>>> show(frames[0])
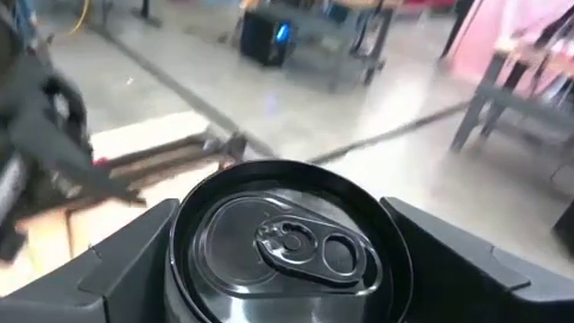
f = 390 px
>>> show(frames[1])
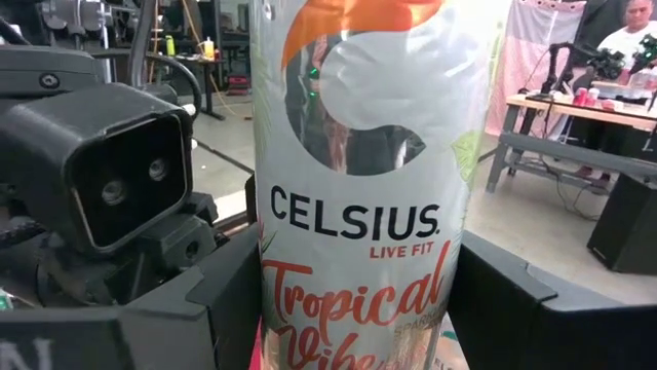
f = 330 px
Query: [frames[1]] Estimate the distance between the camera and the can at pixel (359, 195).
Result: roughly 0.07 m
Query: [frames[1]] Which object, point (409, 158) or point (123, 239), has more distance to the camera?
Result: point (123, 239)
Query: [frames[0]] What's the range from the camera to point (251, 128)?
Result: roughly 2.78 m
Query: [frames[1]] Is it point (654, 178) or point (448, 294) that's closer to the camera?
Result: point (448, 294)
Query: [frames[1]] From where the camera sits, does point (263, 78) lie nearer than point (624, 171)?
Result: yes
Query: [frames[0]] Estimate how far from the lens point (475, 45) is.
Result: roughly 4.33 m
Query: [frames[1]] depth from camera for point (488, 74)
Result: roughly 0.07 m
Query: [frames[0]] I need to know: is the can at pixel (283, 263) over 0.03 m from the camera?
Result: yes
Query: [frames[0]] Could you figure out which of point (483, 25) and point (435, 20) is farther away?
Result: point (435, 20)
